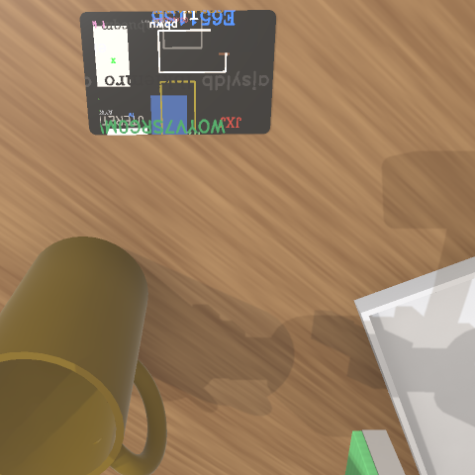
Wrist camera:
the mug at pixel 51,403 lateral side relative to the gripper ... left
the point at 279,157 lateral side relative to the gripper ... right
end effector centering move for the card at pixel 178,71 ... right 0.1 centimeters, up 6.9 centimeters
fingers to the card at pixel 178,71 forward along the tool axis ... 15.4 centimeters
